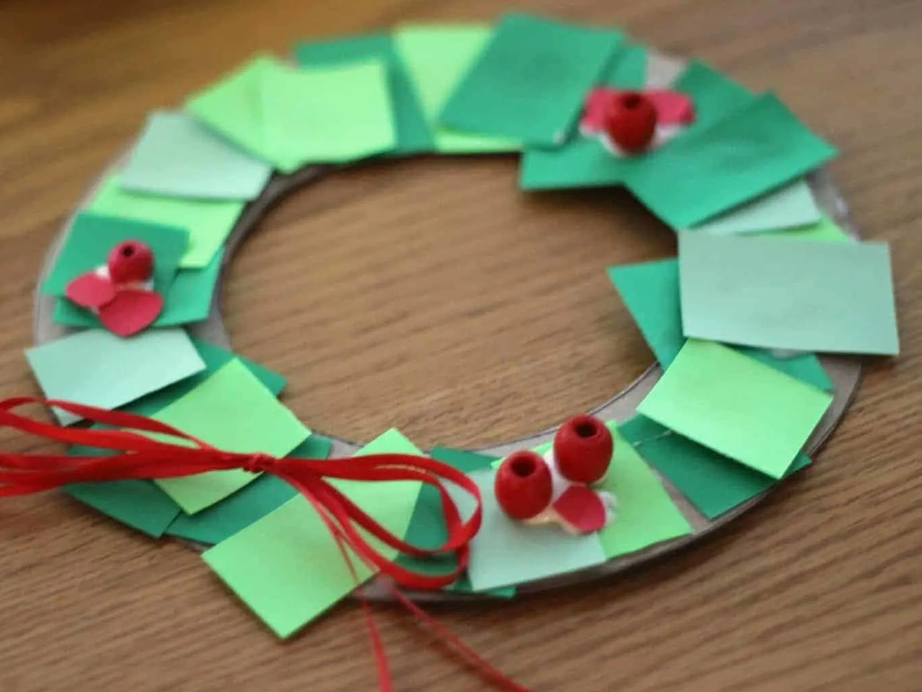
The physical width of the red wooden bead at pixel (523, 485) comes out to 15 mm.
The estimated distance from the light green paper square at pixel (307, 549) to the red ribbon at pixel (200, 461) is 32 mm.
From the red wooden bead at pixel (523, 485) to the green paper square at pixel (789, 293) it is 88 mm.
